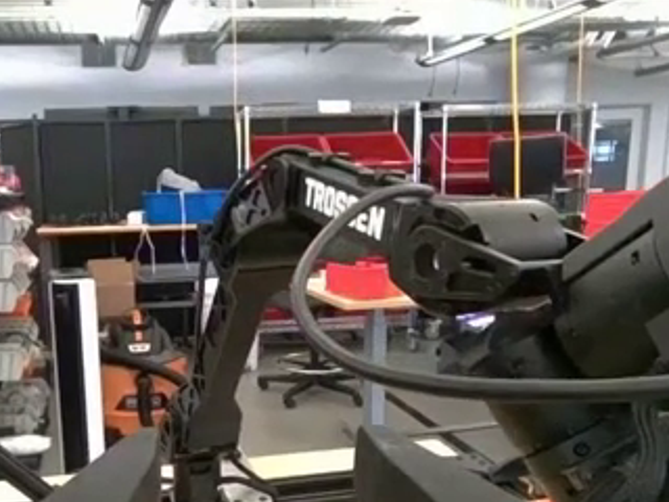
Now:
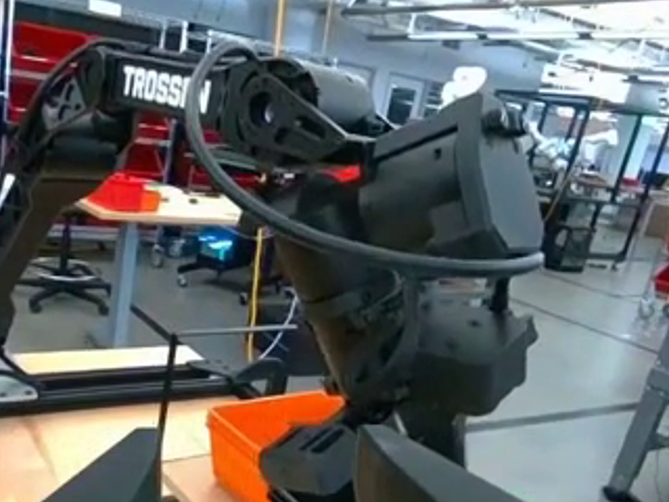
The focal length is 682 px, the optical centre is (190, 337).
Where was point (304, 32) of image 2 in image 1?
[556, 84]
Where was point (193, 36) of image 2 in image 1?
[427, 115]
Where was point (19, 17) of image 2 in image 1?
[255, 132]
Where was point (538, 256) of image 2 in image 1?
moved
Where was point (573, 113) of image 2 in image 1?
out of view
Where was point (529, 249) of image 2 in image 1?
moved
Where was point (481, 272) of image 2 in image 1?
moved
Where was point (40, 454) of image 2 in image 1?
out of view
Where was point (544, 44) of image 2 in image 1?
out of view
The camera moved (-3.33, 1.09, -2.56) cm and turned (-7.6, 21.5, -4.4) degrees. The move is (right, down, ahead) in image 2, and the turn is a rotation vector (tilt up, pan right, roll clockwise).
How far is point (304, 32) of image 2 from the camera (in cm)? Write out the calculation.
Same point in image 1: (556, 84)
Lens distortion: small
With the camera's turn undone = (556, 84) rotated by (7.6, -21.5, 4.4) degrees = (300, 31)
Parallax in x = 300 - 304 = -4 px, too small to triangulate
Depth ≈ 540.7 cm
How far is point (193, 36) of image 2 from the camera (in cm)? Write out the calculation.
Same point in image 1: (427, 115)
Lens distortion: small
With the camera's turn undone = (427, 115) rotated by (7.6, -21.5, 4.4) degrees = (186, 36)
Parallax in x = 186 - 193 = -7 px, too small to triangulate
Depth ≈ 463.6 cm
